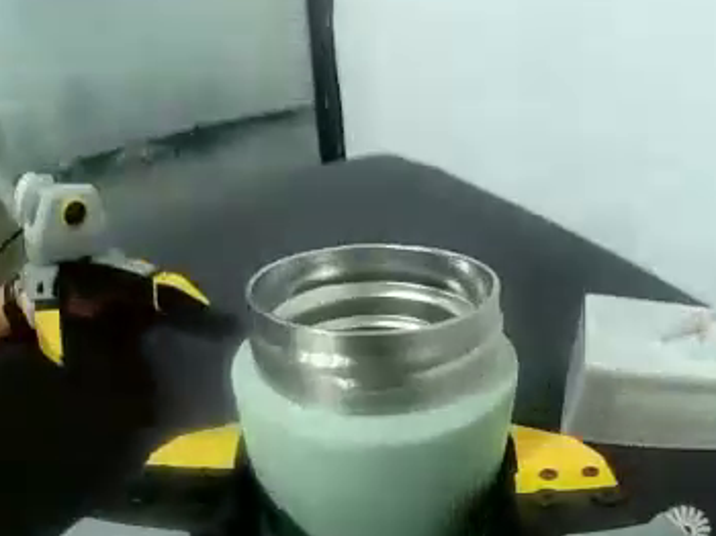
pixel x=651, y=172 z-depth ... 349 mm
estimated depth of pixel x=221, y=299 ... 407 mm
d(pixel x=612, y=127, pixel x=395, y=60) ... 417 mm
